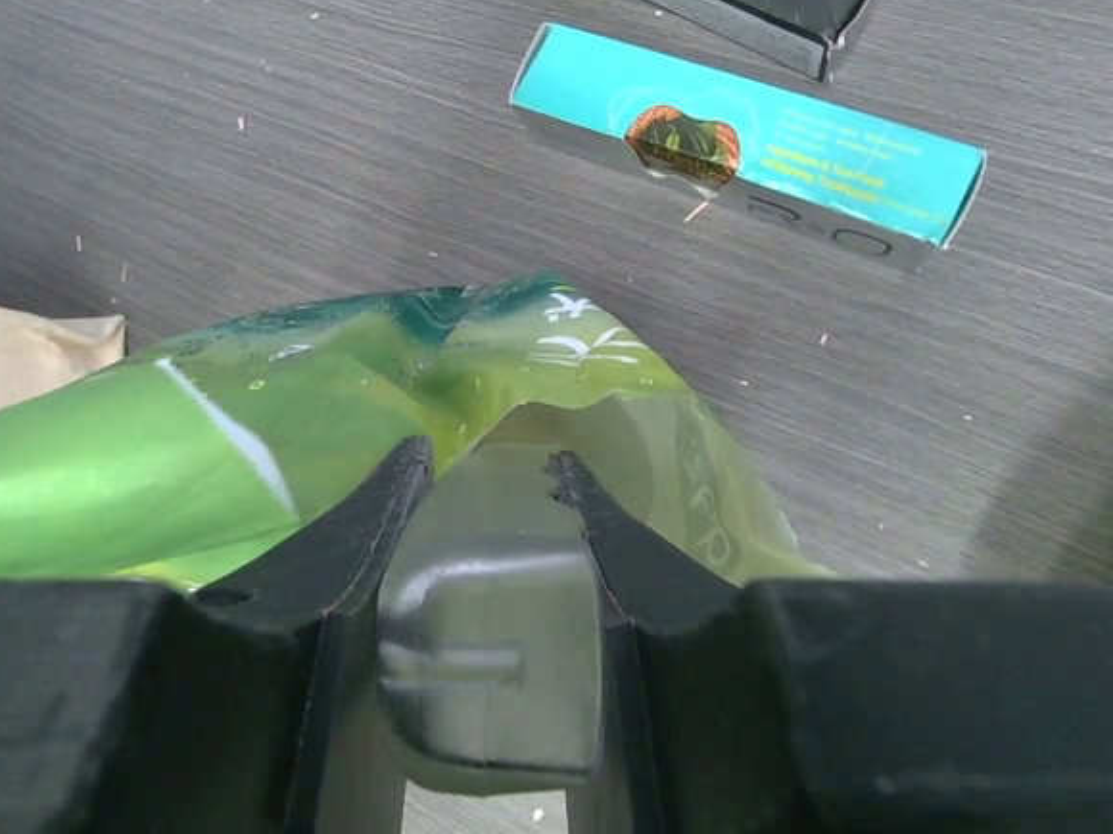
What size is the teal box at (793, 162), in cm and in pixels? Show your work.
Physical span ≈ 18.9 cm
Edges: (516, 77), (963, 215)
Span in pixels = √((963 - 516)² + (215 - 77)²) = 468 px
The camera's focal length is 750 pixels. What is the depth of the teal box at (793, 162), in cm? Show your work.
Depth = focal length · physical span / span in pixels = 750 · 18.9 / 468 = 30.3 cm
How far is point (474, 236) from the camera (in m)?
0.381
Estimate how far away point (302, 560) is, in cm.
8.8
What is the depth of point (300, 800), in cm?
6.3
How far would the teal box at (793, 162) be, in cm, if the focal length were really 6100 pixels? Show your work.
Depth = focal length · physical span / span in pixels = 6100 · 18.9 / 468 = 246.3 cm
